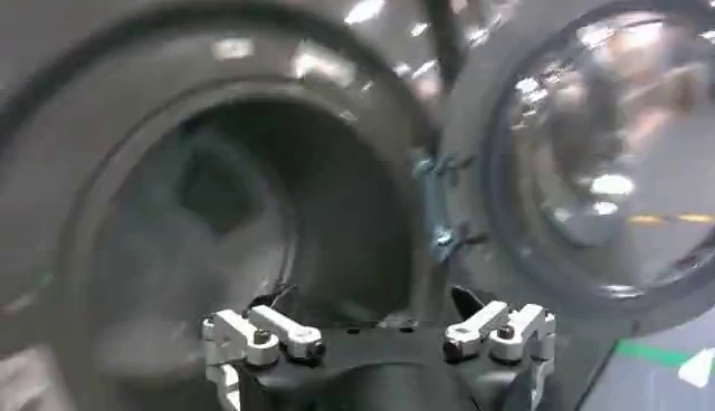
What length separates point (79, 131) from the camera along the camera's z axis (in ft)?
0.971

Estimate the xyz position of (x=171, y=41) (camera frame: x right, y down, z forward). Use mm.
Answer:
(-170, -153, 332)

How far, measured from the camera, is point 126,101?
1.041 ft

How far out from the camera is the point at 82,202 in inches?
11.94

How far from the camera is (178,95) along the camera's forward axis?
345mm

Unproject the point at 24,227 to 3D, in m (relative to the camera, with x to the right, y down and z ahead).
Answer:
(-0.256, 0.013, 0.281)

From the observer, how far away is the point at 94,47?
0.288 m

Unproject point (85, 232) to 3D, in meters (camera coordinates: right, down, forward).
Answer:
(-0.229, 0.019, 0.306)

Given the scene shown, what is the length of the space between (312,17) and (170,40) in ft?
0.494

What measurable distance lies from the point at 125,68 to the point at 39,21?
0.058 m

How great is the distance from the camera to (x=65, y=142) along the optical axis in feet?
0.952

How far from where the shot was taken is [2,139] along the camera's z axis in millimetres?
265

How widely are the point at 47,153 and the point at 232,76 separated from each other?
0.173 meters

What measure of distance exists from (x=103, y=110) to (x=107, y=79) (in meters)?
0.025

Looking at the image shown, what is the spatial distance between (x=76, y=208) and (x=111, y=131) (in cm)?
7.0

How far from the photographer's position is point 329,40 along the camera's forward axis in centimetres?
42.7

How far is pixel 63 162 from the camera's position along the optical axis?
0.291 meters

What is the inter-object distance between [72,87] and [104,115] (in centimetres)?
2.8
